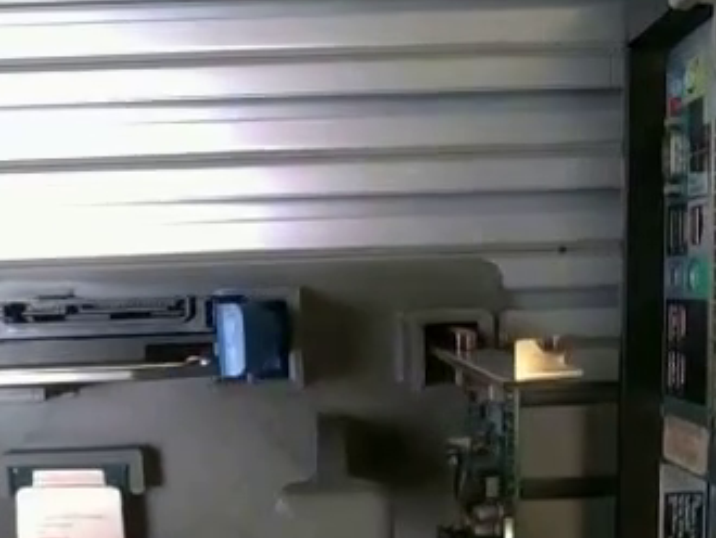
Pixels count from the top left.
Say the depth of point column 595, row 122. Use centimetres. Number only.
34.9
Need depth of point column 9, row 116 from the camera. Use centimetres. Number only.
34.1
Tell me the distance from the viewpoint to point column 569, row 150. Use centimetres. Number only.
34.8
i need the depth for point column 202, row 59
Use centimetres. Number only.
34.4
how far away is point column 589, row 519 from point column 556, row 3
Use centimetres. Number only.
20.6
How far away does point column 589, row 519 sit from the point where this was shot? Use centimetres. Number only.
34.4
I'd like the distance from the camera to point column 556, row 3. Use centimetres. Number only.
34.9
